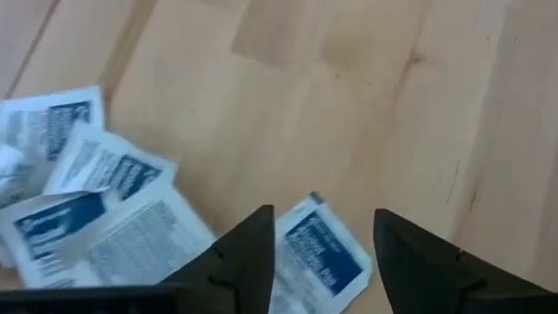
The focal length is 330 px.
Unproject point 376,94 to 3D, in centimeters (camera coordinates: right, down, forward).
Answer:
(5.0, -3.2, 16.6)

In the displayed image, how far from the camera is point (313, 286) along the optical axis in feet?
0.49

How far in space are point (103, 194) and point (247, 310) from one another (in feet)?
0.34

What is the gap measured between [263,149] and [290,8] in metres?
0.08

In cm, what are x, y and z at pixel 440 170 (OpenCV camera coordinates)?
(8.1, 0.7, 16.1)

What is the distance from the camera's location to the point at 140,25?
0.17 meters

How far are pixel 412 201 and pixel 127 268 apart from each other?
0.13m

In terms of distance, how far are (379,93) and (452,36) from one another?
0.05m

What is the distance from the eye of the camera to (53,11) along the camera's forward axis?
169 millimetres

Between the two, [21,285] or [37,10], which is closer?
[21,285]

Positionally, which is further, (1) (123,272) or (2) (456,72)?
(2) (456,72)

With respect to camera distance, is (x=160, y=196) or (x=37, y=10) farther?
(x=37, y=10)

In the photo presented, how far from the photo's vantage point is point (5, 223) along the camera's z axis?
0.14 metres

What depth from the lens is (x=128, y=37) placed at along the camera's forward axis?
16.8 cm

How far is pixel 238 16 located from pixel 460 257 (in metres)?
0.15

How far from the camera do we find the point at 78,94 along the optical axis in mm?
162

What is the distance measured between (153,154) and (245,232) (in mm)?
92

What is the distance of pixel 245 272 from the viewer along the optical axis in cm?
6.6

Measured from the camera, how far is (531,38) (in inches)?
6.84

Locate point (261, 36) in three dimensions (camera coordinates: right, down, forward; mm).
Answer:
(-9, -61, 170)

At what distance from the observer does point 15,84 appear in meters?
0.16
